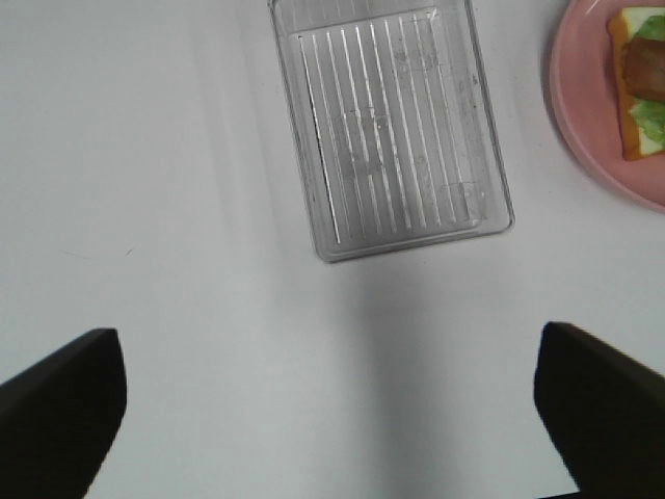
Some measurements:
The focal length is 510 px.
In end-effector terms, how much left/right and up/down until the tool tip points at the bread slice? Answer in centimetres. Positive means left and down.

-21.6, -7.8

Tell me how the hand must move, in its own frame, to be at the plate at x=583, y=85. Answer in centimetres. Count left and down and forward as positive.

-19.2, -3.4, +29.3

If the hand keeps moving straight where it points, how far until the fingertips are level with the bread slice? Answer in centimetres.

29.0

